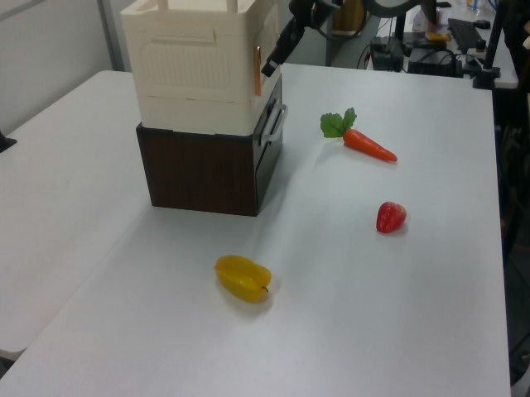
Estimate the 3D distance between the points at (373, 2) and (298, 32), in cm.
18.2
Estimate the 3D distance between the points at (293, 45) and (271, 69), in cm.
7.8
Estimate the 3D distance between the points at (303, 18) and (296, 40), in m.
0.044
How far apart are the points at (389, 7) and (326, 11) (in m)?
0.157
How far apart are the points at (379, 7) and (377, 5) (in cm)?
0.5
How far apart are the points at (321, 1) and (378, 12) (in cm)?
13.7
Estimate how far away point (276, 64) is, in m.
0.980
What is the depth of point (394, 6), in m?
0.790
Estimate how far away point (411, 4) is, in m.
0.790
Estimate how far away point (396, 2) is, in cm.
78.5
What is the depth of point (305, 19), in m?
0.926
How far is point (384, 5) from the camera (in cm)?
79.1
